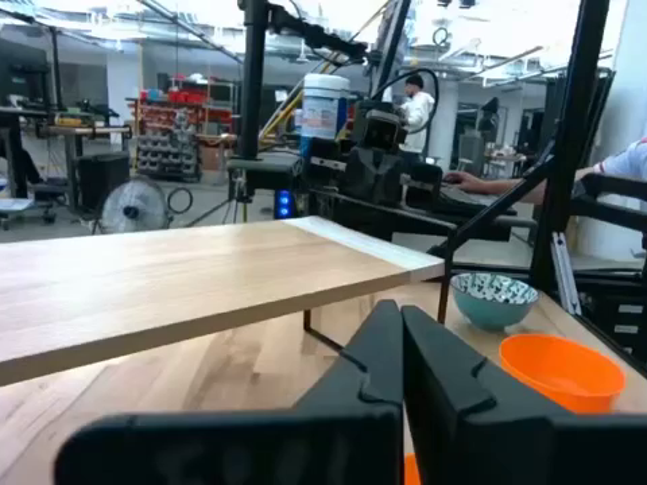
**Question:** how much to nudge the hand left or right for the orange bowl at 562,371
Roughly is fine. Write numbers in words.
**Answer:** Right one hundred ninety-seven millimetres

**Question:** If the hand keeps moving straight where it points, how far until the fingertips are level with the orange bowl at 562,371? Roughly is fine. Write numbers in words.
**Answer:** Two hundred eighty-nine millimetres

